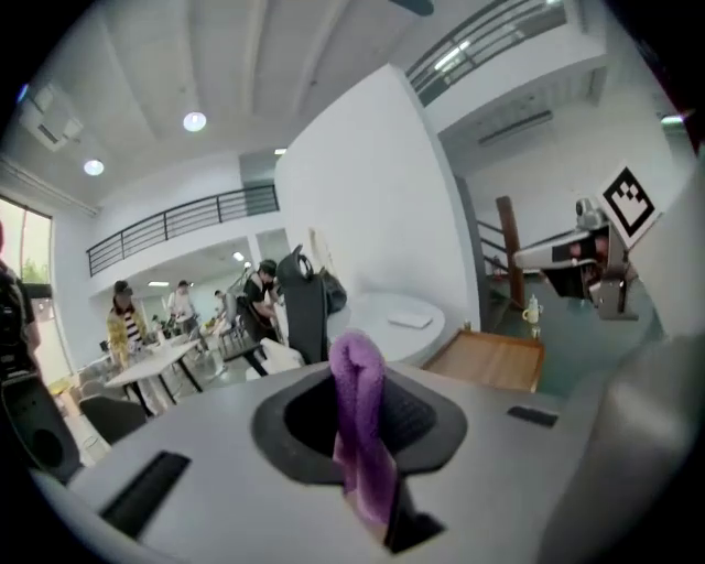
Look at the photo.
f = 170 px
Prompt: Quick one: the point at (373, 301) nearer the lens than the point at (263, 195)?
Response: yes

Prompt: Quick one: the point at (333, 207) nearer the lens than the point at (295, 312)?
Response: no

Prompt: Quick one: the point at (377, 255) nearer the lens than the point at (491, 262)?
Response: yes

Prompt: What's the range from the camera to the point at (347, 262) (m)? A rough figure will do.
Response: 1.5

